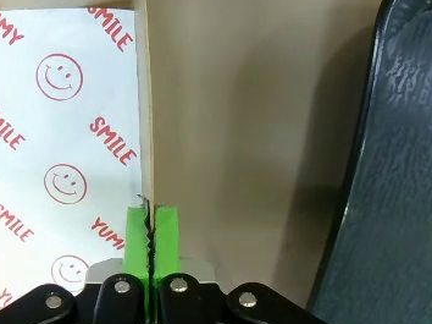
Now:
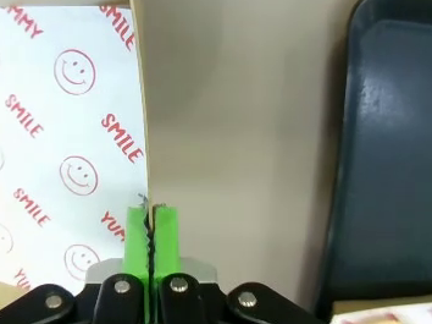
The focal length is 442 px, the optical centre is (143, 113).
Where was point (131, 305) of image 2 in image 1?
on the gripper
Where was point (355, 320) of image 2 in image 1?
out of view
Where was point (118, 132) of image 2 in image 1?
moved
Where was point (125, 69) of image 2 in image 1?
moved
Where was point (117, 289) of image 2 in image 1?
on the gripper
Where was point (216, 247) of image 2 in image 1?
out of view
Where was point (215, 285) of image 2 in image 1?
on the gripper
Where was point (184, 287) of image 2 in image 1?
on the gripper
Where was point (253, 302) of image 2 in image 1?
on the gripper
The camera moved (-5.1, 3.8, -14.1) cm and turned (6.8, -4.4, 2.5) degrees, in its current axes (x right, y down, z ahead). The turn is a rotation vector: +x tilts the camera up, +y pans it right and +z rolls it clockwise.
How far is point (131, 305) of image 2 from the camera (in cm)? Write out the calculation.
Match in image 1: it moves with the camera, so can't triangulate
Depth ≈ 9.5 cm
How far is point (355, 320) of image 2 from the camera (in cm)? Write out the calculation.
Match in image 1: out of view, so can't triangulate
Depth ≈ 28.1 cm
